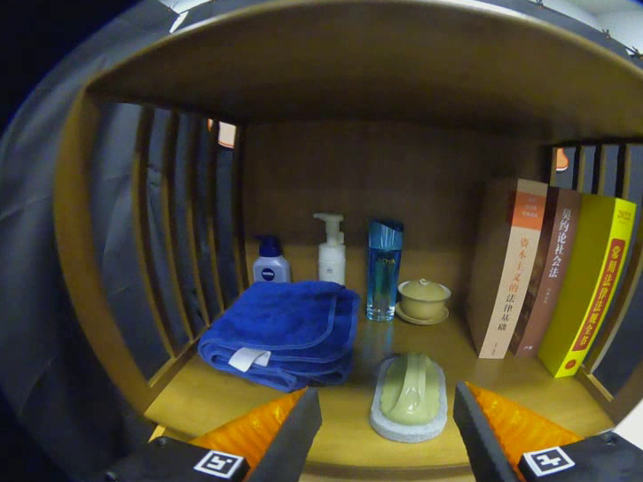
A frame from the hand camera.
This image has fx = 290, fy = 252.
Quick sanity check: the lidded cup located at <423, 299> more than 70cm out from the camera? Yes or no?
No
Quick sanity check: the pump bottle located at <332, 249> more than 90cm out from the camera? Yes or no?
No
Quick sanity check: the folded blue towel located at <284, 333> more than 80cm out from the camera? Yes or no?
No
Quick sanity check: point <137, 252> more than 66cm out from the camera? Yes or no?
No
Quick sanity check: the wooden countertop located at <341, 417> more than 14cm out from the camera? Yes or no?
Yes
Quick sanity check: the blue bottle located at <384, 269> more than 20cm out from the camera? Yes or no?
Yes
